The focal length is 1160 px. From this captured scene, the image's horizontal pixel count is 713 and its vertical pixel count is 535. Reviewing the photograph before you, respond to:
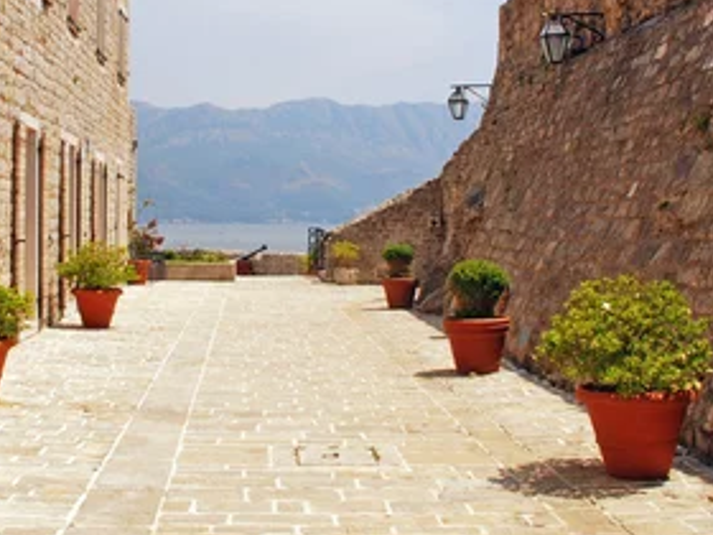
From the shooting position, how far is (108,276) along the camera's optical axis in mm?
14295

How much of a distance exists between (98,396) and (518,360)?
4509mm

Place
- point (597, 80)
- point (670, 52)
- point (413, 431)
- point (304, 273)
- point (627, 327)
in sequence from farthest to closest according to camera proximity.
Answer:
point (304, 273) → point (597, 80) → point (670, 52) → point (413, 431) → point (627, 327)

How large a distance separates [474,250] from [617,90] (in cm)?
420

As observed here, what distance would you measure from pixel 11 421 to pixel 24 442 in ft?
2.40

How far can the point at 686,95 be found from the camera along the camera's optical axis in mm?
10053

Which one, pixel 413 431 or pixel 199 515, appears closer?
pixel 199 515

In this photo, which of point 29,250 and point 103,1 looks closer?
point 29,250

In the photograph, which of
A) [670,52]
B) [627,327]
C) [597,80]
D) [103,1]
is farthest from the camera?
[103,1]

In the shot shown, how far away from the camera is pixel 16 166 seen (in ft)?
40.1

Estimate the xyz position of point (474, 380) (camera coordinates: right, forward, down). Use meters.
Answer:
(1.05, 10.64, 1.00)

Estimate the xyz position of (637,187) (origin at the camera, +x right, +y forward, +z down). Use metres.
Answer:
(2.44, 10.34, -0.71)

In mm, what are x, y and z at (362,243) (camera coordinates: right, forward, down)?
(128, 26606, -564)

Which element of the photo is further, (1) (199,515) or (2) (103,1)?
(2) (103,1)

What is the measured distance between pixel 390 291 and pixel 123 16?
811 cm

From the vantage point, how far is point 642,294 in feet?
22.5

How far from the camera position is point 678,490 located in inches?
247

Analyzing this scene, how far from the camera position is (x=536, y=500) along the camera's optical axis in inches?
239

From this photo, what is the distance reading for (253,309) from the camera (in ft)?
61.8

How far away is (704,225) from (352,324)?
27.1ft

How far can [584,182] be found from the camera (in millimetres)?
12094

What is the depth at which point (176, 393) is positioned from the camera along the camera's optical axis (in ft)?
31.3

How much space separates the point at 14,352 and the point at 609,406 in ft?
23.5
